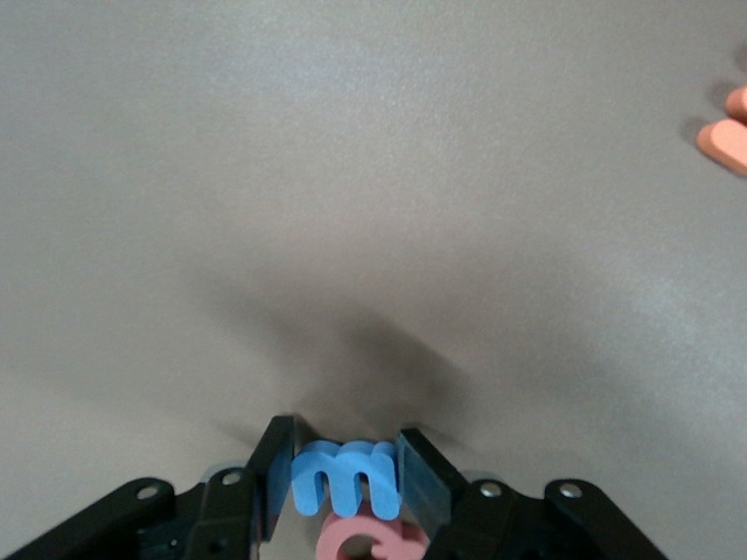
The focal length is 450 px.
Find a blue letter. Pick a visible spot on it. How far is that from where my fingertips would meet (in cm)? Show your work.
Where the fingertips would meet: at (348, 455), depth ≈ 16.4 cm
Blue letter: at (346, 478), depth ≈ 15.1 cm
Ahead = object depth - fingertip depth = 15.1 - 16.4 = -1.3 cm
Right of the fingertips ≈ 0.0 cm
Down from the fingertips ≈ 0.3 cm
Straight-line distance = sqrt(ahead^2 + right^2 + down^2) = sqrt((-1.3)^2 + 0.0^2 + 0.3^2) = 1.3 cm
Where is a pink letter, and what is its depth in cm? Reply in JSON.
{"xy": [362, 541], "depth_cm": 16.4}
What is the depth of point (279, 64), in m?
0.138
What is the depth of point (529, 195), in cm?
13.9
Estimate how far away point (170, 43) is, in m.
0.140
